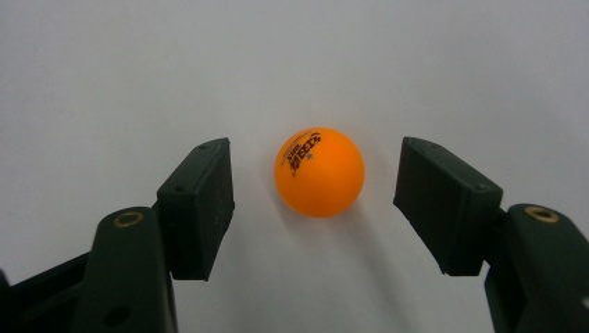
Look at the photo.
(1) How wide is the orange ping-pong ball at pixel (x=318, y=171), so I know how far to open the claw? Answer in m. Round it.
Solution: Somewhere near 0.04 metres.
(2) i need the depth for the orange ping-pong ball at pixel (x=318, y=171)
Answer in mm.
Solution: 122 millimetres, roughly.
